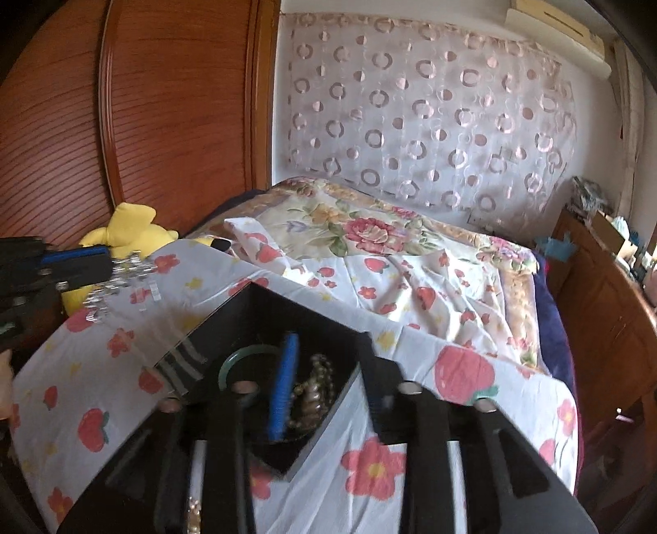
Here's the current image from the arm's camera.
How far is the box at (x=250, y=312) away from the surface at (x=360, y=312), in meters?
0.126m
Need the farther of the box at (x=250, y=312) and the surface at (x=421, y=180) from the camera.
the surface at (x=421, y=180)
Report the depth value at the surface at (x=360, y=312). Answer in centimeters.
29.3cm
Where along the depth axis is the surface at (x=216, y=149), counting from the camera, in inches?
36.2in
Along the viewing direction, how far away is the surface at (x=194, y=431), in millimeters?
60mm
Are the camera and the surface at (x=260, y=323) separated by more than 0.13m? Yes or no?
yes
